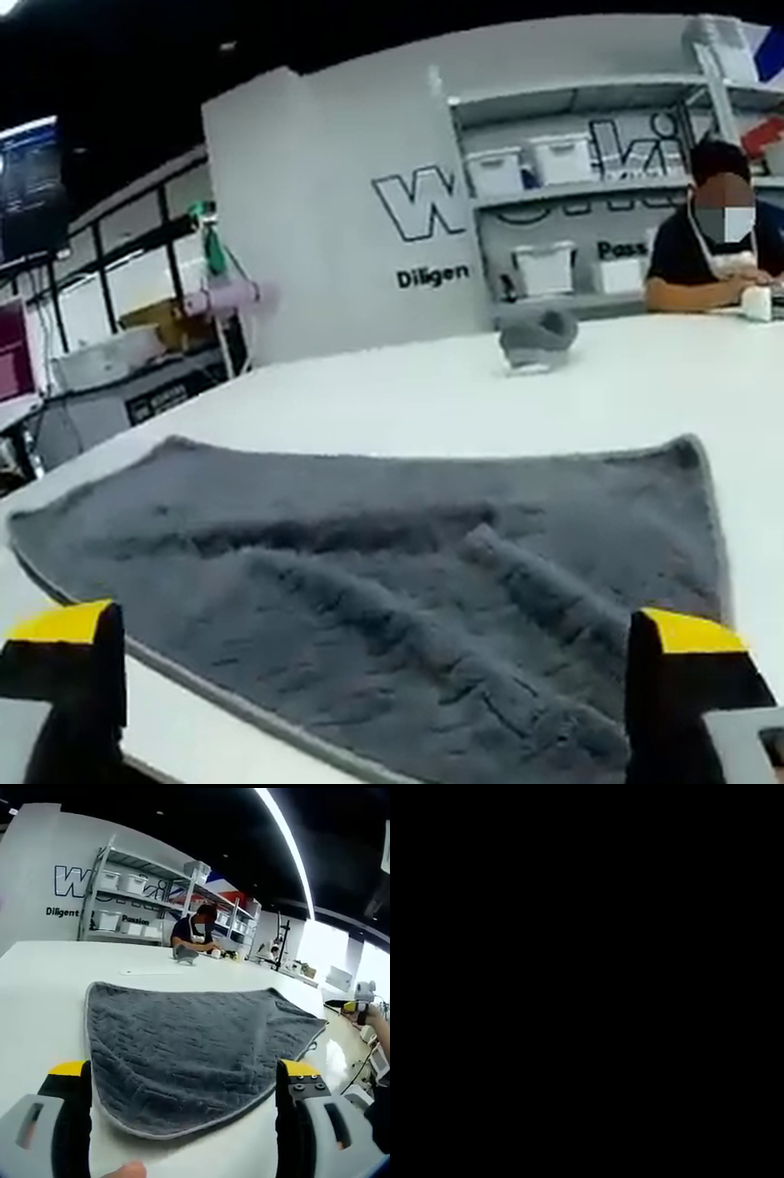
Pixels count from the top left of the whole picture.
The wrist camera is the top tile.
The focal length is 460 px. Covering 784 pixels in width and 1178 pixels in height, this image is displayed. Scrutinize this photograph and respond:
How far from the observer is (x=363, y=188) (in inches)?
108.86

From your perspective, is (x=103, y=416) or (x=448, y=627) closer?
(x=448, y=627)

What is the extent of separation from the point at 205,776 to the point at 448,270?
112.32 inches

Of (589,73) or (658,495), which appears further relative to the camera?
(589,73)

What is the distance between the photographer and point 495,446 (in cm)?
47.7

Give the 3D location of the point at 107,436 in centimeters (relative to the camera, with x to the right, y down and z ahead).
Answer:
(-156.6, 24.0, 220.3)

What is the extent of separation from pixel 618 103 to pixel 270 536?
286.8 centimetres

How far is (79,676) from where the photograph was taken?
61 mm

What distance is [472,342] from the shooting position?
1132 millimetres

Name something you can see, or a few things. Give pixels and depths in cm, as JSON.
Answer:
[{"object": "towel", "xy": [398, 590], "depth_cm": 26.9}, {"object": "seated person", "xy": [719, 259], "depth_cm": 96.2}]

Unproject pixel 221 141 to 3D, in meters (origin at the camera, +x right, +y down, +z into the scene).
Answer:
(-1.167, -1.750, 2.706)

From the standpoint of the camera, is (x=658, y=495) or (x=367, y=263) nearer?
(x=658, y=495)

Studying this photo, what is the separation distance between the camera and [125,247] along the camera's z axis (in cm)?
375.8

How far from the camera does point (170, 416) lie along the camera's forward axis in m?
0.997

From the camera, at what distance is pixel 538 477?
35.9cm

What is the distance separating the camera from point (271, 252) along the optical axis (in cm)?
287.2

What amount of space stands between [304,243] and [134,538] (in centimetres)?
270.1

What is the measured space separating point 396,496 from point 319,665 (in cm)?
17.8
